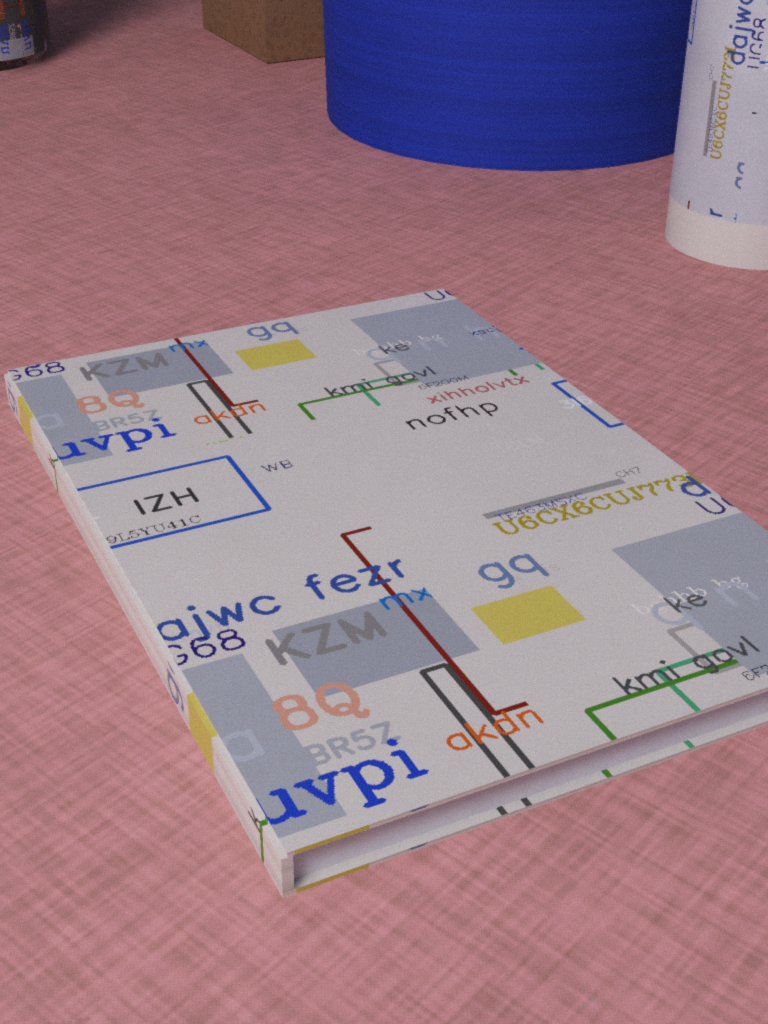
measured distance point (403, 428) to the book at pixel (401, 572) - 6.1cm.
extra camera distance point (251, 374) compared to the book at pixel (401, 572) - 7.6cm.
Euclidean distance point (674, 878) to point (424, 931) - 4.2cm.
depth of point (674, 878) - 22.2cm.
